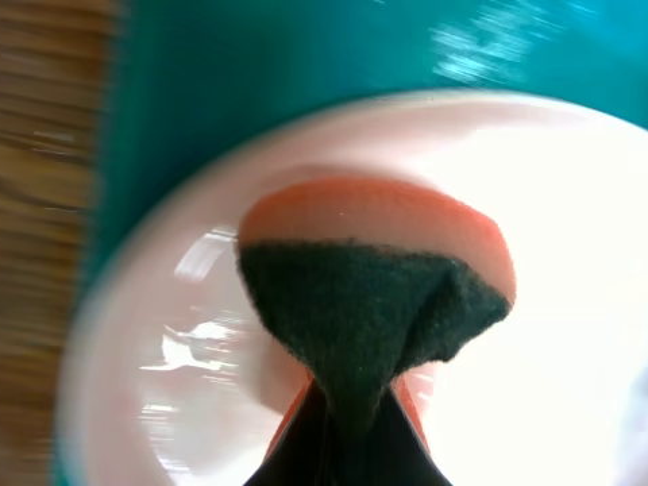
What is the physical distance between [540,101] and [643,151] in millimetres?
31

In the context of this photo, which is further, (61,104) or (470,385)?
(470,385)

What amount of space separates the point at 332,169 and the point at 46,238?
0.250ft

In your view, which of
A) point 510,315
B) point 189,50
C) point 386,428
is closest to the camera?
point 386,428

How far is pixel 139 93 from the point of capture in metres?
0.104

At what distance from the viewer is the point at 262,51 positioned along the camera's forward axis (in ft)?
0.327

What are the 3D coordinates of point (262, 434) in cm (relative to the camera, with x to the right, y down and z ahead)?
(-1.8, 5.8, 13.3)

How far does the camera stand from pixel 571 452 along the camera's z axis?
0.139 m

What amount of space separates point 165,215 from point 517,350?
10.5 cm

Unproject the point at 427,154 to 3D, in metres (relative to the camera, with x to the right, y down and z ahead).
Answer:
(0.025, -0.021, 0.105)

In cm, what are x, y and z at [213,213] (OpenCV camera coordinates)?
(-2.7, -0.7, 11.1)

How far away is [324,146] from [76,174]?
62 millimetres

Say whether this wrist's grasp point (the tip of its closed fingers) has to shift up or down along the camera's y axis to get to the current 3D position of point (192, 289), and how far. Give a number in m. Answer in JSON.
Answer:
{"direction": "up", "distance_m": 0.022}

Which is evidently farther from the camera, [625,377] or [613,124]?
[625,377]

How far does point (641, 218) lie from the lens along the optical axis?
0.111 m

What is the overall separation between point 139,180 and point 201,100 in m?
0.025

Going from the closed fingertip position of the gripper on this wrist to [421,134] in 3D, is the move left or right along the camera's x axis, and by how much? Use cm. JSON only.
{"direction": "right", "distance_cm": 1.9}

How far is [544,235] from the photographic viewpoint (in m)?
0.113

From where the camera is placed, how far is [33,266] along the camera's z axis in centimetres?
11.9

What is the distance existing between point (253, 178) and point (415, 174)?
3.9 centimetres

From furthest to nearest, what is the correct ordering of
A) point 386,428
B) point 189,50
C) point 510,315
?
point 510,315
point 189,50
point 386,428

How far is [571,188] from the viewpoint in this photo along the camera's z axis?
0.108 meters

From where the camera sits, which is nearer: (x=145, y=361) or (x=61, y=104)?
(x=61, y=104)

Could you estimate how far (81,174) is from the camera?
4.36 inches

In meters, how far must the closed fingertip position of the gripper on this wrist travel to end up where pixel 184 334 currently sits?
0.053

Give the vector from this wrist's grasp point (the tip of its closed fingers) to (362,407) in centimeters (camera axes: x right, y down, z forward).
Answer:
(0.2, -0.7, -2.3)

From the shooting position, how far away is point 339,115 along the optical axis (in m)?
0.103
